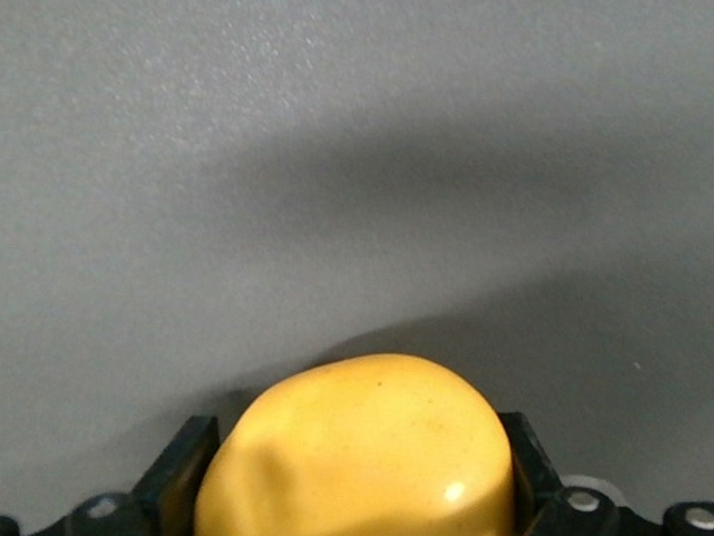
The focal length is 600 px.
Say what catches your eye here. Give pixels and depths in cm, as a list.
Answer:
- yellow potato (363,479): 12.7 cm

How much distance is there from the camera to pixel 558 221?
15.8cm

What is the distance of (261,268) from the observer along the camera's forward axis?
0.16 metres

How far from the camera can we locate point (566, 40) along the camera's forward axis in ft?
0.48

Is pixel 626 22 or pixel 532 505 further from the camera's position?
pixel 626 22

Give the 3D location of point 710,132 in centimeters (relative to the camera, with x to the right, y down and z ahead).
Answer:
(9.4, -3.6, 15.1)

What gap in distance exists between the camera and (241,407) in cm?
17.3

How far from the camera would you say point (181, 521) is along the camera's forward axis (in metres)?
0.14

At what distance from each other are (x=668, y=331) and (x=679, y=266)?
0.062ft

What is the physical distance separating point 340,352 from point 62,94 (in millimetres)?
98

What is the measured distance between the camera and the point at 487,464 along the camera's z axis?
0.13 metres

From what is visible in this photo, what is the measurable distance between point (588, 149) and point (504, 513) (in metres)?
0.09

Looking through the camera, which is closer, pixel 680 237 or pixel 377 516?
pixel 377 516

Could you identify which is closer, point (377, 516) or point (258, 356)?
point (377, 516)

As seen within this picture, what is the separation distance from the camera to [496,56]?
5.83 inches

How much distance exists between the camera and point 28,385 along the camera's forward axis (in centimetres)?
17.3

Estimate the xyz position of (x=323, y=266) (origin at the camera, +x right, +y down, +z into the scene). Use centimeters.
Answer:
(-0.9, -0.1, 16.3)

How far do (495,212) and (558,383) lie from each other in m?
0.05
